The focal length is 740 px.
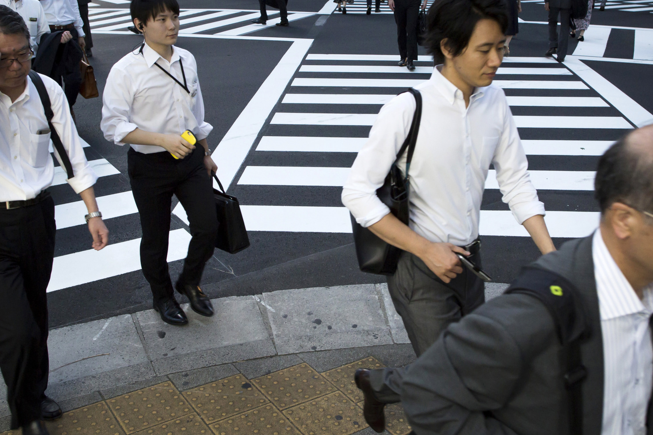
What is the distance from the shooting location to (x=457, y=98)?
101 inches

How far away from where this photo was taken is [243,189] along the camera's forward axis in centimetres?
716

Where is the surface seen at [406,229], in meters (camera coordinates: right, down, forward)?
(0.27, 0.04, 2.50)

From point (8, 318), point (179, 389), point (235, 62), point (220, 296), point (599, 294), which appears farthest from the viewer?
point (235, 62)

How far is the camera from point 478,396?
5.05 feet

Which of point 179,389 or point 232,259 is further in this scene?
point 232,259

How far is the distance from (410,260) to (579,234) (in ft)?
12.7

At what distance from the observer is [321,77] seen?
12070 mm

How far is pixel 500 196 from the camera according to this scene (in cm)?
725

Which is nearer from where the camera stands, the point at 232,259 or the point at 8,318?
the point at 8,318

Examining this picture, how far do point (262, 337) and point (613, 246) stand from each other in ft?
9.66

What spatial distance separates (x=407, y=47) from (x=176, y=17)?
918 cm

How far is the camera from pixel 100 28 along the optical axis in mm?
17286

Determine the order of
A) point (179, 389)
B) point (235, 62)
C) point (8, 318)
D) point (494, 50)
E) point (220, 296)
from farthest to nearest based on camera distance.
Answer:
point (235, 62) > point (220, 296) > point (179, 389) > point (8, 318) > point (494, 50)

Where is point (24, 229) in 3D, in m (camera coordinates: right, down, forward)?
(-1.32, 0.05, 3.22)

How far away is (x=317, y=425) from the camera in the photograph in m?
3.48

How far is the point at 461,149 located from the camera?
2.59m

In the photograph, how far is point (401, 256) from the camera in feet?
8.82

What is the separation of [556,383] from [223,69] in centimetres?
1147

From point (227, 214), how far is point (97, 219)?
3.42 ft

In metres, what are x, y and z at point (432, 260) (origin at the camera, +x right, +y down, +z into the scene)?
(0.35, 0.14, 2.42)

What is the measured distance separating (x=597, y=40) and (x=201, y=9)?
10.7m

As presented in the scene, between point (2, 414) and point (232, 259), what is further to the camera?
point (232, 259)
